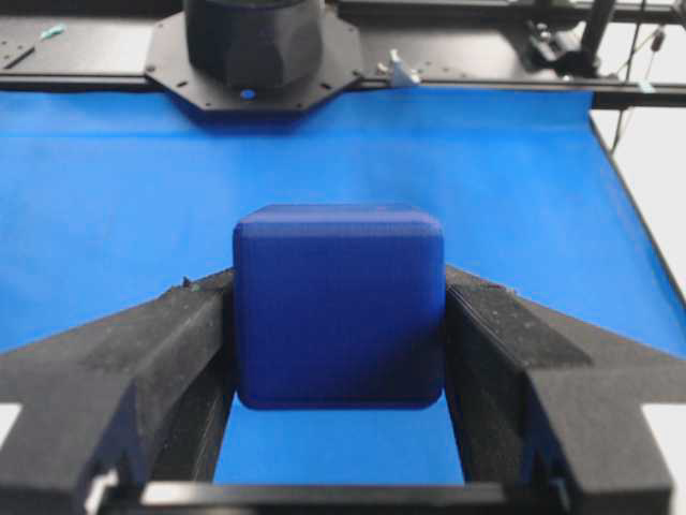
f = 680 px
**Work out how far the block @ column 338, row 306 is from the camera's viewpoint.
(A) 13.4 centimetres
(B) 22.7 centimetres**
(A) 13.4 centimetres

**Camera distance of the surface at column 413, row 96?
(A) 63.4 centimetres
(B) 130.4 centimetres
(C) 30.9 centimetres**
(A) 63.4 centimetres

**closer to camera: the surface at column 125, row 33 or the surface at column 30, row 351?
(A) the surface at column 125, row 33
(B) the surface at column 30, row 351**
(B) the surface at column 30, row 351

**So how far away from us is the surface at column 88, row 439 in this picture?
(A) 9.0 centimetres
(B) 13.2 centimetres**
(A) 9.0 centimetres

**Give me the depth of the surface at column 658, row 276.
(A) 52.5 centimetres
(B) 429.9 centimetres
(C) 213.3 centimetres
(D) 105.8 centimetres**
(A) 52.5 centimetres

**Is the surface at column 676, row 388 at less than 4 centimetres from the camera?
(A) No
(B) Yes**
(A) No

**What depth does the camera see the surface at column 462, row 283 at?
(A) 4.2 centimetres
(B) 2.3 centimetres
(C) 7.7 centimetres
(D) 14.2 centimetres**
(D) 14.2 centimetres

